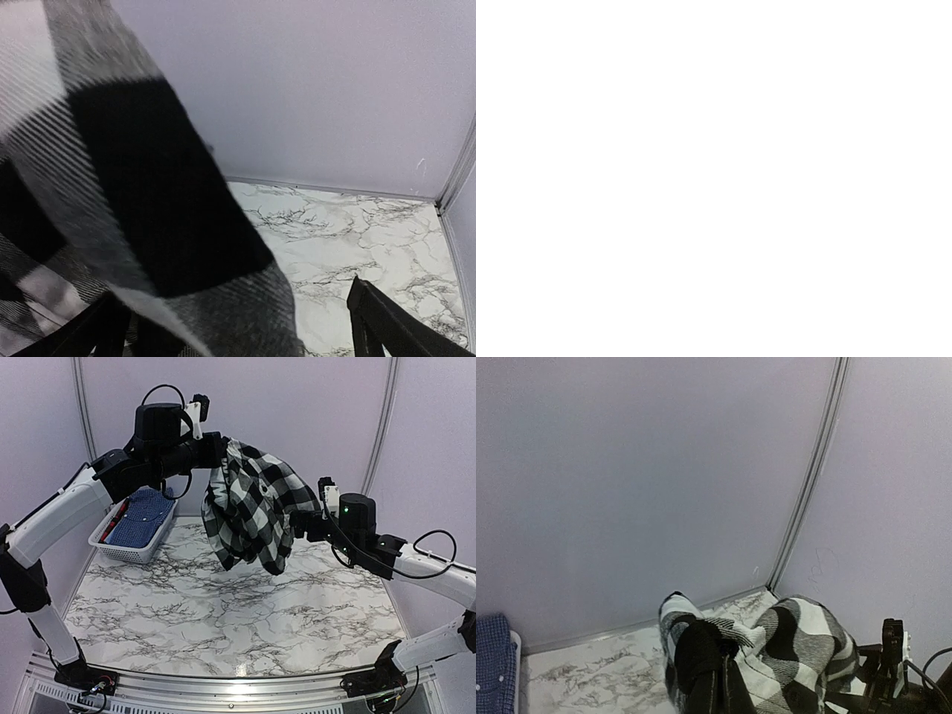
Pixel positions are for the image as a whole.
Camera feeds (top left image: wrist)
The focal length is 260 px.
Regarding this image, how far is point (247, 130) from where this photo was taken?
530 millimetres

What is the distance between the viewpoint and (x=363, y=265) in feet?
1.274

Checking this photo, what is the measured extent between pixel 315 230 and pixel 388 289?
0.588 ft

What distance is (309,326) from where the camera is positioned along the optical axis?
0.322 m

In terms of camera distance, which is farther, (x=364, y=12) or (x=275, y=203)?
(x=275, y=203)

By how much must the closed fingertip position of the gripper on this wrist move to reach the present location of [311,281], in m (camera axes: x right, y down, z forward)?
(0.129, 0.119, 0.287)

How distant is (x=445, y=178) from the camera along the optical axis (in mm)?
454

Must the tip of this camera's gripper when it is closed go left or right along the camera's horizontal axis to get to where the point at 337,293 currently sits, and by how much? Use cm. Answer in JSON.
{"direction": "right", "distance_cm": 16.8}

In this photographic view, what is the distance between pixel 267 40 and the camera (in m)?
0.403

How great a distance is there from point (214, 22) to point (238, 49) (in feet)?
0.223

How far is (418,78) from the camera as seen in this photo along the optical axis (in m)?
0.356

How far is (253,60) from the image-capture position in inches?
17.02

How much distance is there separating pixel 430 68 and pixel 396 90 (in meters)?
0.082

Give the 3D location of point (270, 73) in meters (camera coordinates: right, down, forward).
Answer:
(0.071, -0.189, 0.441)

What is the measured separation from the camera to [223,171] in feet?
2.027

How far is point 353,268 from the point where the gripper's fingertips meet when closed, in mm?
376

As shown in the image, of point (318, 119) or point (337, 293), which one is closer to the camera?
point (337, 293)

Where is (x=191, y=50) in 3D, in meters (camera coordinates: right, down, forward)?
(-0.077, -0.241, 0.448)

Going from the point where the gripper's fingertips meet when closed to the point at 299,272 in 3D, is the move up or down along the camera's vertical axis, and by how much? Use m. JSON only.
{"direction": "down", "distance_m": 0.107}

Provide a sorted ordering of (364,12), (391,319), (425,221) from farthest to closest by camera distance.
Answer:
(425,221) → (364,12) → (391,319)

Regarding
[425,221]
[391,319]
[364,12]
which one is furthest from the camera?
[425,221]

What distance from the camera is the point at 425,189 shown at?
0.491 metres

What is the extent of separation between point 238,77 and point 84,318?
463 mm

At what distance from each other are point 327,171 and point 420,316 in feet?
1.163

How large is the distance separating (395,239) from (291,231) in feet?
0.696

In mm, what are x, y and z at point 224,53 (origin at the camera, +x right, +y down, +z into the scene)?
(-13, -228, 437)

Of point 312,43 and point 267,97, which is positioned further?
point 267,97
